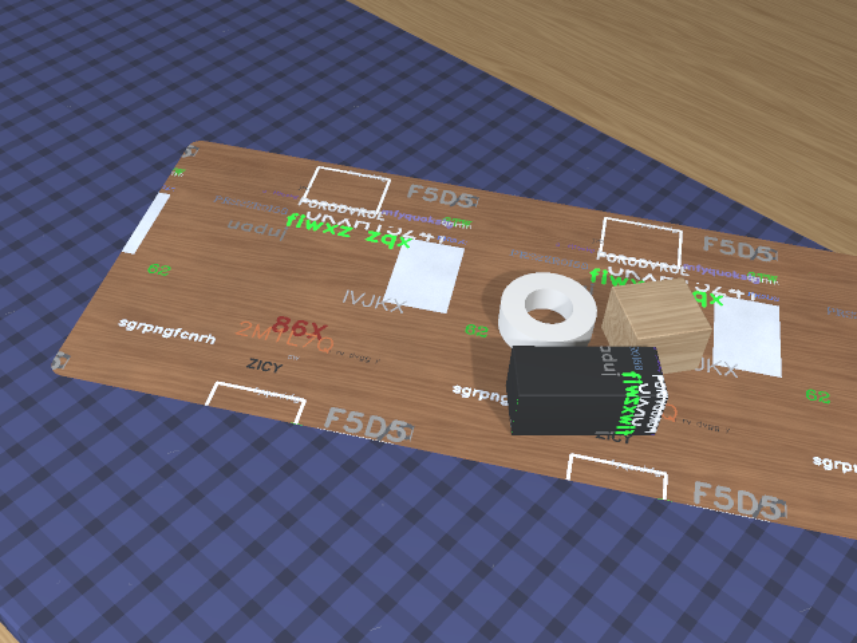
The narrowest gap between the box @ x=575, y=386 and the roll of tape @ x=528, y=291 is 2.1 cm.
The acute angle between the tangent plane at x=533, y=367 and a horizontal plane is 0°.
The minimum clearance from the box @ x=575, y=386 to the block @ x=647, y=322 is 0.5 cm.
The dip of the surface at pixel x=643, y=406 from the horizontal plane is 90°.
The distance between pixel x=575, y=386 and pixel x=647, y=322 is 7.3 cm.
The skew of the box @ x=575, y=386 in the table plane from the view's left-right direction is 2°.
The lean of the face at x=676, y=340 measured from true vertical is 1°.
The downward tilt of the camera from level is 47°.
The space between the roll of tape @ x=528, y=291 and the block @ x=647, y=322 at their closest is 0.6 cm.
